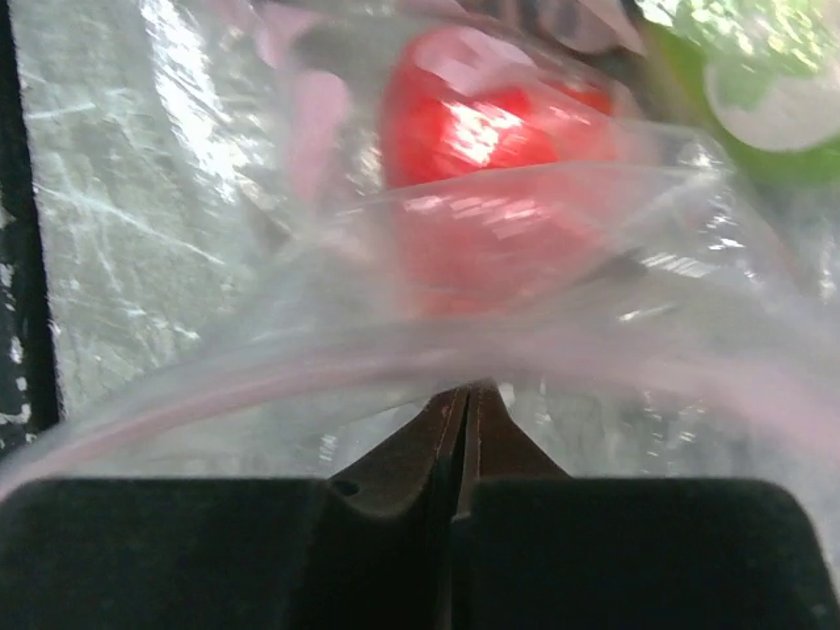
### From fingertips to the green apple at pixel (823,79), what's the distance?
Approx. 0.127 metres.

